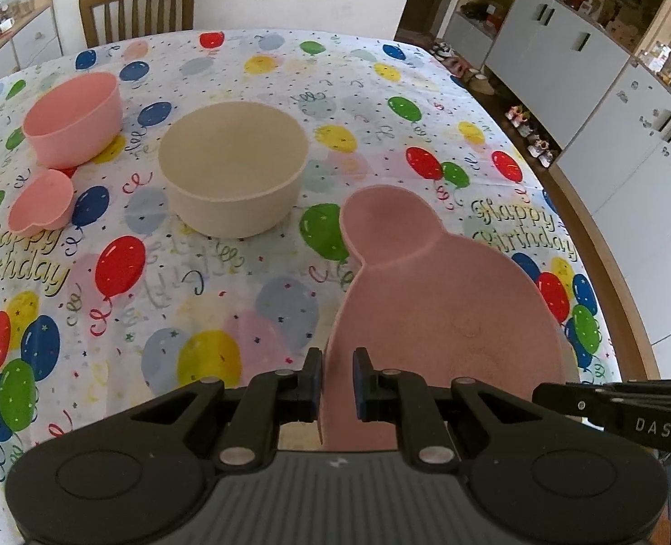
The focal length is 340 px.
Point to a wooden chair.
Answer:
(137, 6)

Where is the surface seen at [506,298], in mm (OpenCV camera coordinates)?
(117, 17, 212)

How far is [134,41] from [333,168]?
1.373ft

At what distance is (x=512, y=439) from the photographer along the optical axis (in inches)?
2.32

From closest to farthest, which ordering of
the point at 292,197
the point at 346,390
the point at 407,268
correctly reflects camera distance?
the point at 346,390 → the point at 407,268 → the point at 292,197

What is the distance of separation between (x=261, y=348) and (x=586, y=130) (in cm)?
210.7

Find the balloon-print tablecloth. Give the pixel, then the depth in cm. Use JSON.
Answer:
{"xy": [232, 290], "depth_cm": 22.8}

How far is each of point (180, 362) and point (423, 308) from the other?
0.523 ft

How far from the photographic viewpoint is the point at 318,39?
0.449 metres

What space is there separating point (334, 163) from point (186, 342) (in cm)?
20.5

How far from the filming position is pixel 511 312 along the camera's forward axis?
0.210 metres

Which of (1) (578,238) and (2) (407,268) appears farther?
(1) (578,238)

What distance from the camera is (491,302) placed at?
213 mm

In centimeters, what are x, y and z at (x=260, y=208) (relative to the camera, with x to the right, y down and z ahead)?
(-4.8, -4.2, 21.4)

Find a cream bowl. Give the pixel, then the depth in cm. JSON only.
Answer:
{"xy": [232, 166], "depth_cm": 27.5}

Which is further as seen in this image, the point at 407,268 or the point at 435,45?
the point at 435,45

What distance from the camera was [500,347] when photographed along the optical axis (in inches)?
8.14

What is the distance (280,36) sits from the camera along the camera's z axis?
16.86 inches

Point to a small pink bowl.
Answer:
[41, 201]

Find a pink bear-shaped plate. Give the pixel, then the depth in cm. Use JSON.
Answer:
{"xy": [445, 317], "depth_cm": 21.1}

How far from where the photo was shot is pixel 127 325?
20.0 cm

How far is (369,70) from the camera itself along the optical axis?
42.6 centimetres
